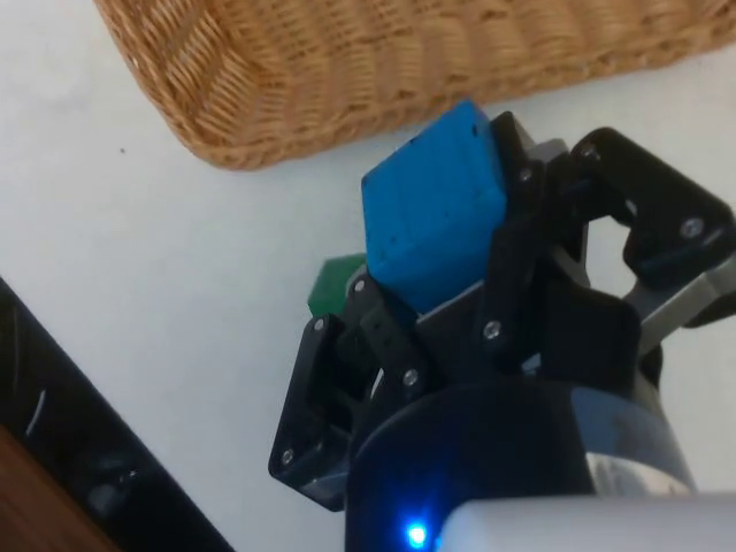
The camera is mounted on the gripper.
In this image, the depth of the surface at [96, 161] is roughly 470 mm.
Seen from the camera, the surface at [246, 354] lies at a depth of 543 mm.
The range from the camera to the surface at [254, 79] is 395 mm.
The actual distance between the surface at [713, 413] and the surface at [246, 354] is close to 338 mm.
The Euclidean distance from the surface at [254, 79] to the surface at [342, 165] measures 73 mm.
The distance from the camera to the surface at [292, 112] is 375 mm.
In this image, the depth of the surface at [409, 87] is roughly 340 mm.
